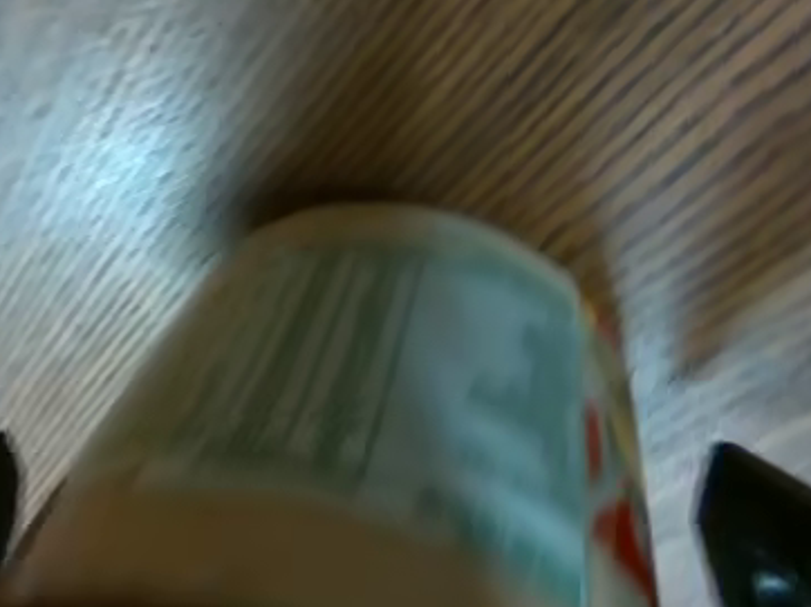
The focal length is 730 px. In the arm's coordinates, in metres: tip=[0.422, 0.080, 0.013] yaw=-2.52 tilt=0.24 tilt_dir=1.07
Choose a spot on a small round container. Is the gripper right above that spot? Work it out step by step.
Small round container: at (388, 393)
Where the gripper would land: (392, 350)
Offset right in the image ~ 0.006 m
Offset up in the image ~ 0.027 m, ignoring height (the point only appears below the landing spot because of the viewpoint)
Image right, in the arm's axes = (cos(yaw), sin(yaw)) = (cos(-2.52), sin(-2.52)) = (-0.813, -0.582)
Image up, in the arm's axes = (-sin(yaw), cos(yaw)) = (0.582, -0.813)
Move = offset right * image right + offset up * image up = 0.006 * (-0.813, -0.582) + 0.027 * (0.582, -0.813) = (0.011, -0.025) m
Goal = tip + move = (0.422, 0.080) + (0.011, -0.025) = (0.433, 0.055) m
Length of the move = sqrt(0.011**2 + (-0.025)**2) = 0.027 m
Lined up (within 0.02 m)? 0.027 >= 0.02, so no
